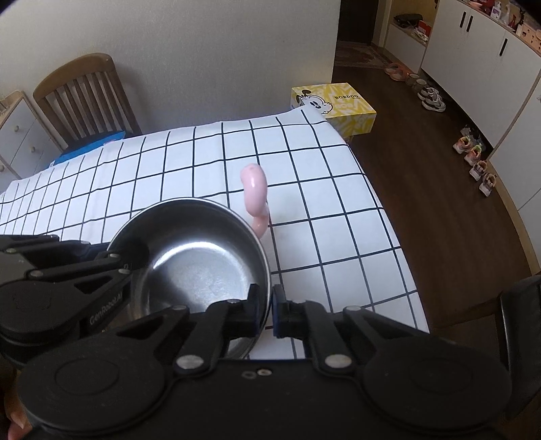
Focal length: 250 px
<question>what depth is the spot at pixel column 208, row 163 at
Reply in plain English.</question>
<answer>The spot at pixel column 208, row 163 lies at roughly 28.8cm from the camera.</answer>
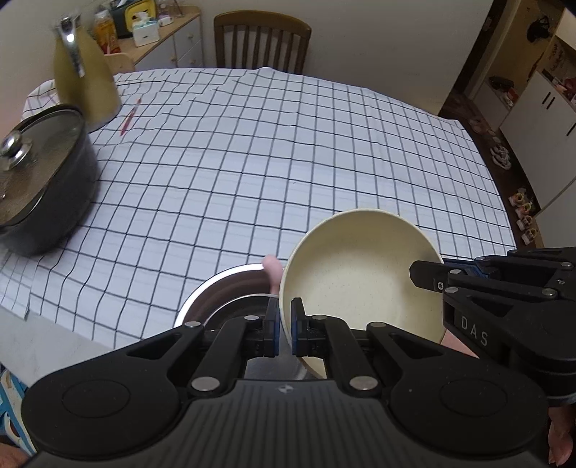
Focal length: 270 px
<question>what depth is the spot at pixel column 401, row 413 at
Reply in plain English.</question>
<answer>The spot at pixel column 401, row 413 lies at roughly 4.6cm from the camera.</answer>
